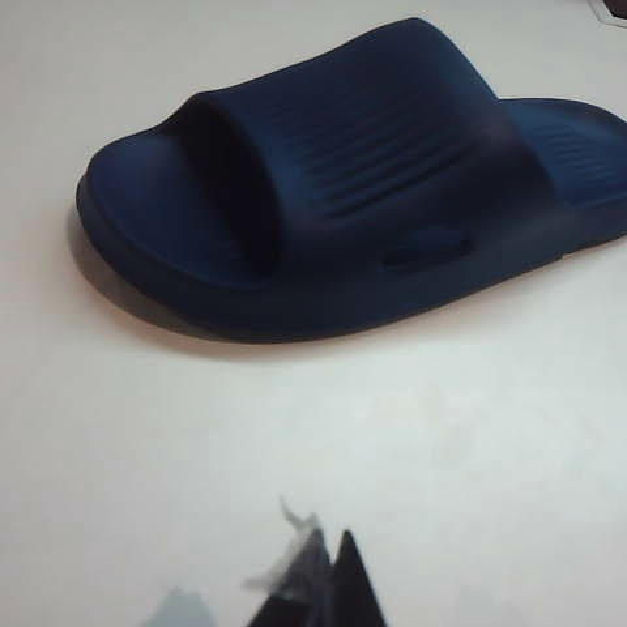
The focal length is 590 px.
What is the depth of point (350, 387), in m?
0.211
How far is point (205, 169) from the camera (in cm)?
22.7
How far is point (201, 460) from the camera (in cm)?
18.2
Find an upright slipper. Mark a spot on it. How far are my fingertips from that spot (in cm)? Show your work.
Where the fingertips would meet: pixel (329, 552), depth ~ 9.5 cm
Upright slipper: pixel (365, 183), depth ~ 20.2 cm
Ahead = object depth - fingertip depth = 20.2 - 9.5 = 10.7 cm
Right of the fingertips ~ 0.2 cm
Down from the fingertips ~ -8.3 cm
Total distance = sqrt(ahead**2 + right**2 + down**2) = sqrt(10.7**2 + 0.2**2 + (-8.3)**2) = 13.5 cm
